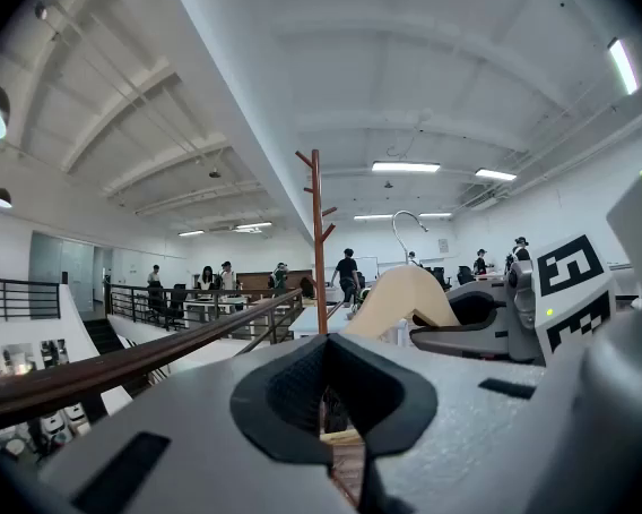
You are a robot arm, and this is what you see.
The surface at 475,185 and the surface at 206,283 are 8.21 metres apart.
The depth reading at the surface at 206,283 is 3.79 metres.
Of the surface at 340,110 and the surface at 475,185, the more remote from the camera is the surface at 475,185.
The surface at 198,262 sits 5.70 metres from the camera.
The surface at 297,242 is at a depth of 5.99 metres.
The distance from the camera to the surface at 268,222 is 5.43 metres.
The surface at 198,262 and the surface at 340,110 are 6.58 metres apart.
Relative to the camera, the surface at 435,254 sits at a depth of 5.81 metres.
